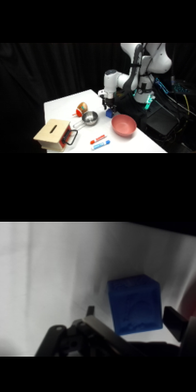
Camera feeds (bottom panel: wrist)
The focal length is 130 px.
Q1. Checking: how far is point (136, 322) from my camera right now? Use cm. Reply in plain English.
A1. The depth of point (136, 322) is 14.9 cm.

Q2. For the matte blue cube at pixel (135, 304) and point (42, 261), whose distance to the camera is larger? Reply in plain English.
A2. In this photo, of the matte blue cube at pixel (135, 304) and point (42, 261), the more distant one is point (42, 261).

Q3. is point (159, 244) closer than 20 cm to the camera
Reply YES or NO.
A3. YES

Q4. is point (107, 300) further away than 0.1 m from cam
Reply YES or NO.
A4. YES

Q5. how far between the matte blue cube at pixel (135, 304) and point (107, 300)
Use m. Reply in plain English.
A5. The 3D distance between the matte blue cube at pixel (135, 304) and point (107, 300) comes to 0.058 m.

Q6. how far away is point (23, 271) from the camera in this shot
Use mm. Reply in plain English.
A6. The estimated depth of point (23, 271) from the camera is 187 mm.

